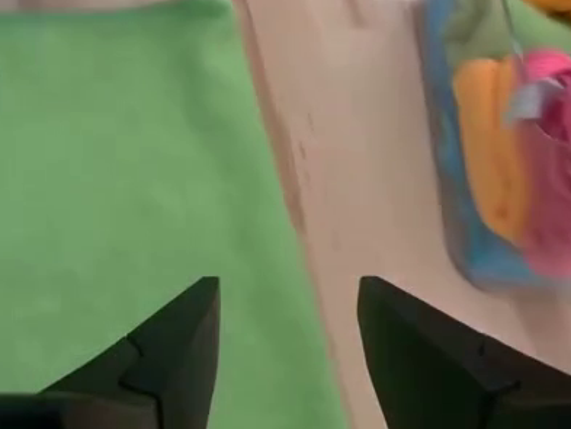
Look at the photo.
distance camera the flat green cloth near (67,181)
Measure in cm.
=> 22.8
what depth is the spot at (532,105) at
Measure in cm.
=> 21.0
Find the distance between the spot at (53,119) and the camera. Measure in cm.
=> 23.8
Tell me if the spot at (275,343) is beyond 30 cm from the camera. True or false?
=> False.
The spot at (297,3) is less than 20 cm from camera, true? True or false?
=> False.
